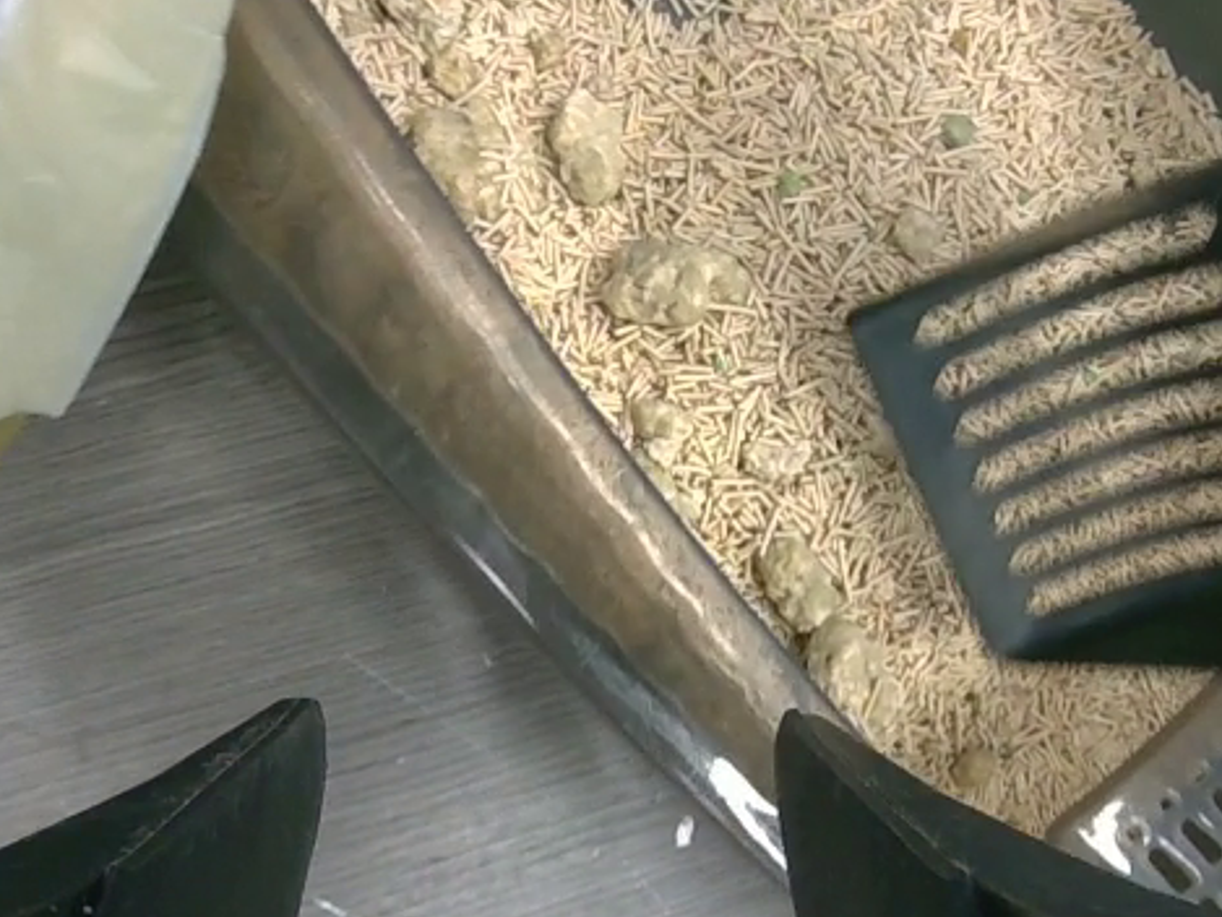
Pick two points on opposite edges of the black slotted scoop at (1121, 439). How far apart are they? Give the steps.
Physical size ≈ 9.3 cm
Edges: (1121, 199), (1121, 663)
Size in the image = 663 − 199 = 464 px
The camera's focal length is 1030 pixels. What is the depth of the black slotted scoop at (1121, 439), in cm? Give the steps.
Depth = focal length × physical size / size in the image = 1030 × 9.3 / 464 = 20.6 cm
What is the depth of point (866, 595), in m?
0.257
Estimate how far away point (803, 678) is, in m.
0.187
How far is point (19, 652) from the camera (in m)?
0.239
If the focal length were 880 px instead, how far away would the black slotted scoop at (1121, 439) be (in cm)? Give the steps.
Depth = focal length × physical size / size in the image = 880 × 9.3 / 464 = 17.6 cm
